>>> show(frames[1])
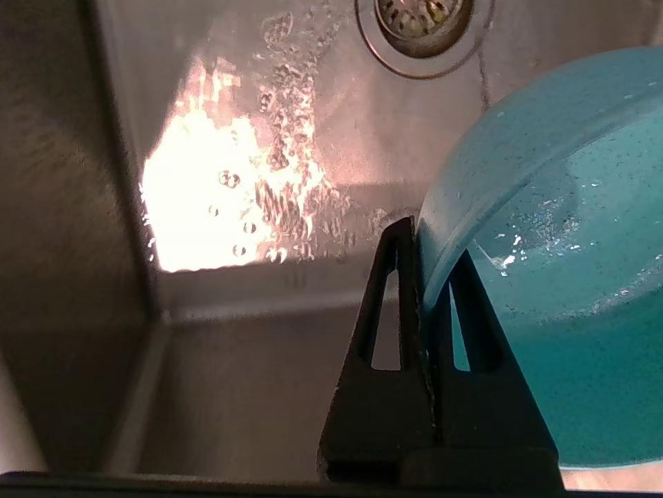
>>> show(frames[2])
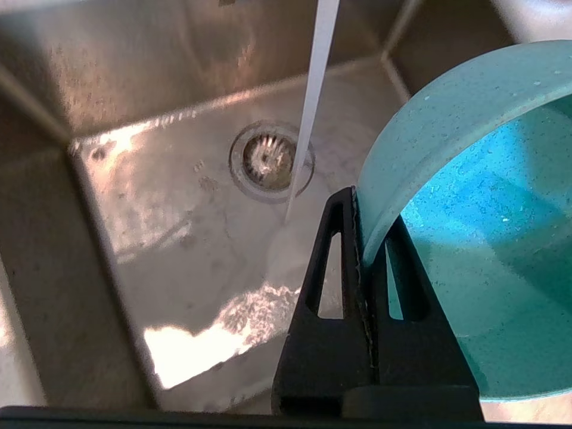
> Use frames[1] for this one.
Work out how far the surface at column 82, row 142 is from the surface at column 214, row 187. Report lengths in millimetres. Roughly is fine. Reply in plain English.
Straight line: 111 mm.
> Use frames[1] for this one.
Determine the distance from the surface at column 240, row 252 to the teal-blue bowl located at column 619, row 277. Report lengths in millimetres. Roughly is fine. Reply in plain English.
Best guess: 303 mm.
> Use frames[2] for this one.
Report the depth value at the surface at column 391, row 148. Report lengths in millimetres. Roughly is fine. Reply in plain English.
107 mm.
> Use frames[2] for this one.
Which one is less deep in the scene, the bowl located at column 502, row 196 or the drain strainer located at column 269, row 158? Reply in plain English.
Should be the bowl.
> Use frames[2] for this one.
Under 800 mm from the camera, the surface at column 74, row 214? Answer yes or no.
yes
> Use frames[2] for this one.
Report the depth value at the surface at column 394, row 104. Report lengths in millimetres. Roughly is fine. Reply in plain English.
Roughly 584 mm from the viewpoint.
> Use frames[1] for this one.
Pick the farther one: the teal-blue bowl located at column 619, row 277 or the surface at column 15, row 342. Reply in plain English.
Looks like the surface at column 15, row 342.
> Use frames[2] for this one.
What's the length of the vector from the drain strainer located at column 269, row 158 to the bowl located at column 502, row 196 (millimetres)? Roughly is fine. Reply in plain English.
Somewhere around 400 mm.
